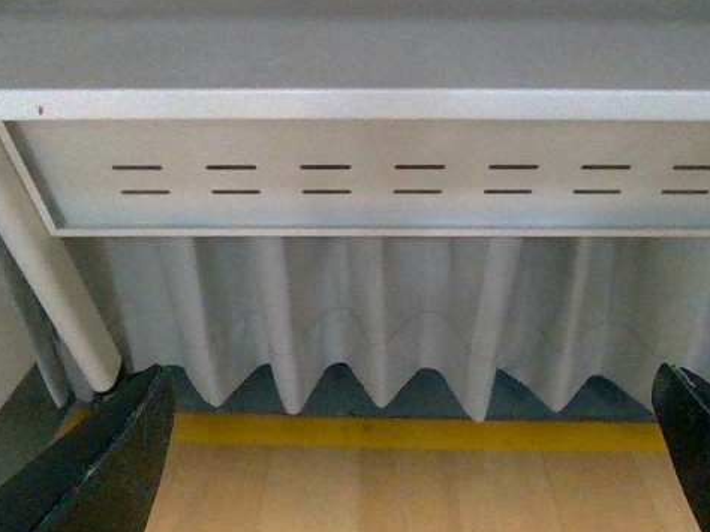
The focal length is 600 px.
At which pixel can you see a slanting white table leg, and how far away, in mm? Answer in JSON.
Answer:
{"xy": [29, 251], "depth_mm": 574}

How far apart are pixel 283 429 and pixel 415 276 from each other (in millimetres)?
266

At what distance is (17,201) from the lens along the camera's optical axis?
0.541 m

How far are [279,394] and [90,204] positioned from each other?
1.265ft

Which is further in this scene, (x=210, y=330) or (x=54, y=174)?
(x=210, y=330)

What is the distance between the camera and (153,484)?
92 mm

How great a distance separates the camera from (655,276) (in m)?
0.706

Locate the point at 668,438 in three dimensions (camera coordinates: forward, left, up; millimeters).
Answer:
(96, -50, -27)

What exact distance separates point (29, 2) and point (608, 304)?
726 mm

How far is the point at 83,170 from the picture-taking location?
538 millimetres

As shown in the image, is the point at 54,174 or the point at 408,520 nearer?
the point at 54,174

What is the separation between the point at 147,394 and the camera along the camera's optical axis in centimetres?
8.9

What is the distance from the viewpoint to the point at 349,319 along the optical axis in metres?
0.776

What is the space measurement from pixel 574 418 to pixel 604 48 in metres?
0.543

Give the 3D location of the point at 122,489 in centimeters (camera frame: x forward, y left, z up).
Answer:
(8.2, 3.2, -3.0)

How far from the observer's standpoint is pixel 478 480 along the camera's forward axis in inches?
29.01

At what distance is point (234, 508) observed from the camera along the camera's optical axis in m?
0.713

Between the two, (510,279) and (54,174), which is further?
(510,279)
